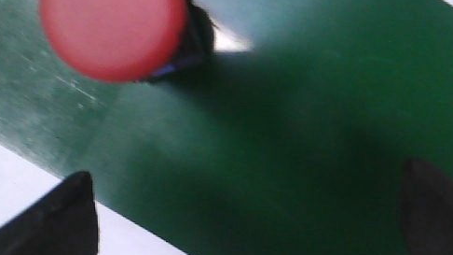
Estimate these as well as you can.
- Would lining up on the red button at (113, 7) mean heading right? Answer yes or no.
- No
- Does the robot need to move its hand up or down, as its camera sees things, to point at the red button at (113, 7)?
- Up
